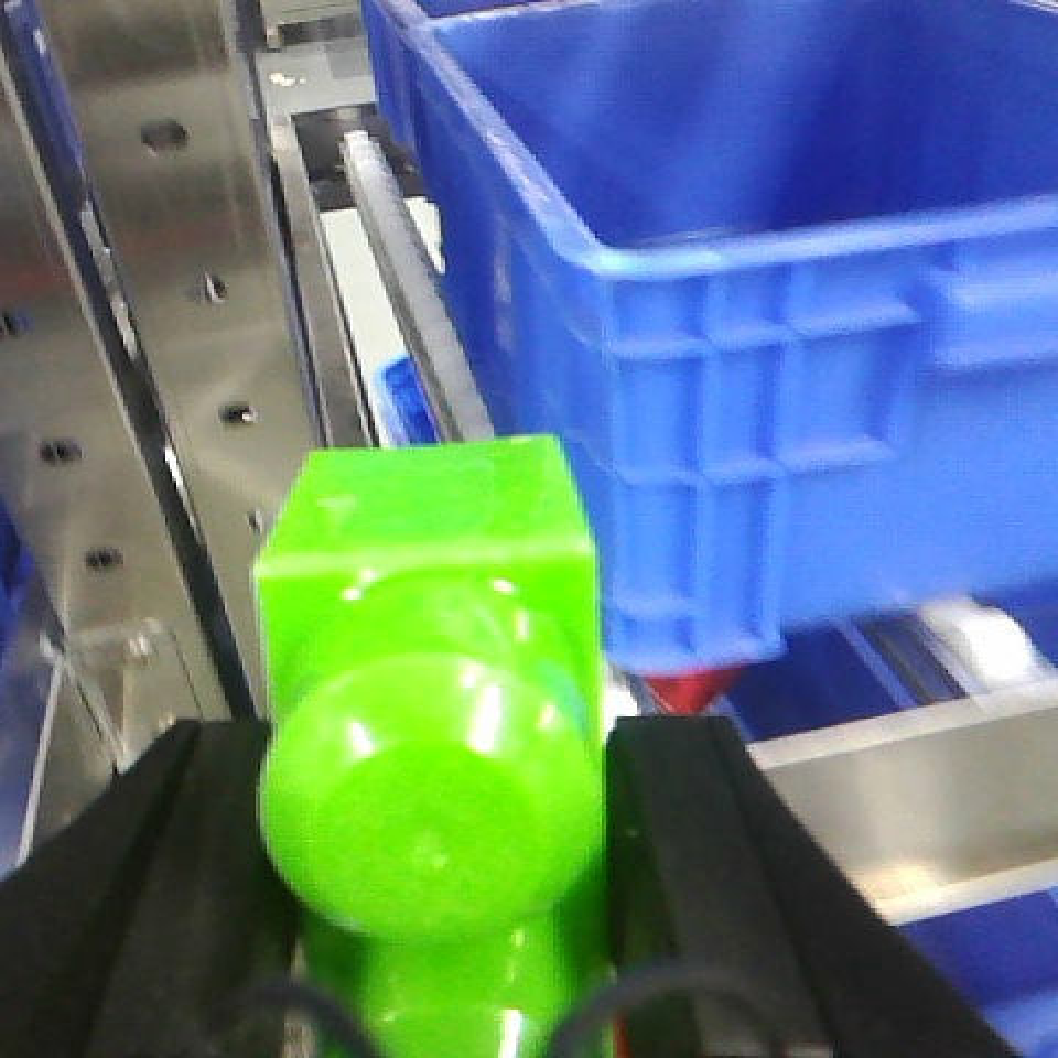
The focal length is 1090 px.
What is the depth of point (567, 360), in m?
0.38
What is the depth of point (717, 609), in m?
0.39
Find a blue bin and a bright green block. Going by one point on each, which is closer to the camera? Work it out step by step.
Blue bin: at (814, 263), depth: about 31.6 cm
Bright green block: at (426, 574), depth: about 9.9 cm
Depths: 9.9 < 31.6
Answer: bright green block
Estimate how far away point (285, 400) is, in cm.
35.9
